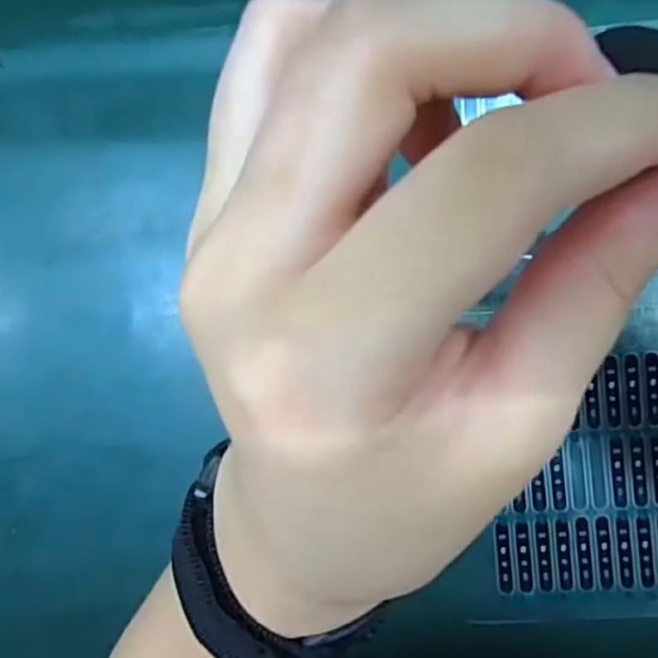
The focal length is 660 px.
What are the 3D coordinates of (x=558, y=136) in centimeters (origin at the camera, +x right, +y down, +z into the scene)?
(2.7, -2.2, 7.5)

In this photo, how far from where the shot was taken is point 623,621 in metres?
0.309

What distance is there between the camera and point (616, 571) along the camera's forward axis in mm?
308

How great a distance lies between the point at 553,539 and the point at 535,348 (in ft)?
0.794

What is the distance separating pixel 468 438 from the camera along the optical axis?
0.097m

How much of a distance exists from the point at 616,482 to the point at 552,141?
0.884 ft

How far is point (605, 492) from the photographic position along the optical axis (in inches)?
12.05

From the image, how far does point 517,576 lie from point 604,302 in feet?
0.817

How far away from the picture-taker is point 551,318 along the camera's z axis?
3.83 inches

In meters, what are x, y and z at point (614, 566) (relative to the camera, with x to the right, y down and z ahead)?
(0.130, 0.107, 0.307)

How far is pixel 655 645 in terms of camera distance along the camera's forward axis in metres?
0.304

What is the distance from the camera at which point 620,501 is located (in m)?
0.305

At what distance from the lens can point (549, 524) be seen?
308 millimetres

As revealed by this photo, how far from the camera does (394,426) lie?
0.088 m

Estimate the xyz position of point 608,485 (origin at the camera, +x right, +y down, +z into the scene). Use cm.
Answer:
(12.8, 7.0, 30.6)
